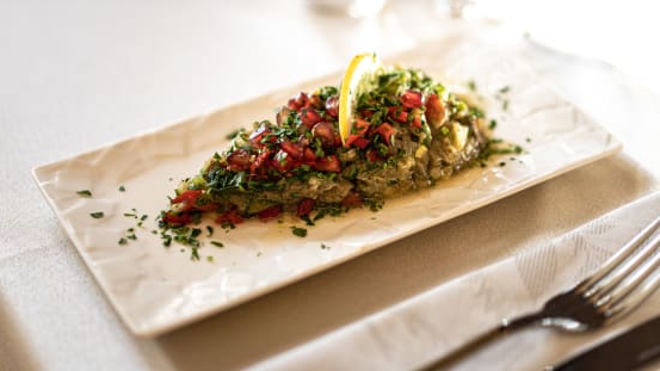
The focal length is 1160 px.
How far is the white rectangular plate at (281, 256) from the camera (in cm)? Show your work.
Opposite edges: (81, 257), (547, 83)
True size ~ 25.6 cm
Size in the image = sqrt((547 - 81)**2 + (257 - 83)**2) = 497 px
Depth = focal length * true size / size in the image = 1160 * 25.6 / 497 = 59.8 cm
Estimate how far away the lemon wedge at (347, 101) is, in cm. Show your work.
Opposite edges: (377, 55), (340, 138)
True size ~ 4.8 cm
Size in the image = sqrt((377 - 340)**2 + (138 - 55)**2) = 91 px
Depth = focal length * true size / size in the image = 1160 * 4.8 / 91 = 61.2 cm
